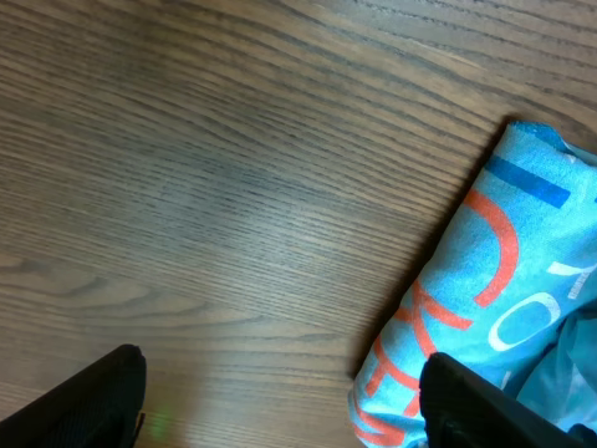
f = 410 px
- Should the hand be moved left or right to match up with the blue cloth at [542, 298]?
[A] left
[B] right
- [B] right
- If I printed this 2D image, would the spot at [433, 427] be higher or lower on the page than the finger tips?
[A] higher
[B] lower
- [B] lower
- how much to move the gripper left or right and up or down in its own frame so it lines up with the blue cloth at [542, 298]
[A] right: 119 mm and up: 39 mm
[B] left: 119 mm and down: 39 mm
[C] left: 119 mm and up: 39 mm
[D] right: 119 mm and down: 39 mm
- [D] right: 119 mm and down: 39 mm
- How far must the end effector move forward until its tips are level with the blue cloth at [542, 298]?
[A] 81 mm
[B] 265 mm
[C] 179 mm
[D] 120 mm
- [A] 81 mm
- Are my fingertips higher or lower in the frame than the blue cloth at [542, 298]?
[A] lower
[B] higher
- [A] lower
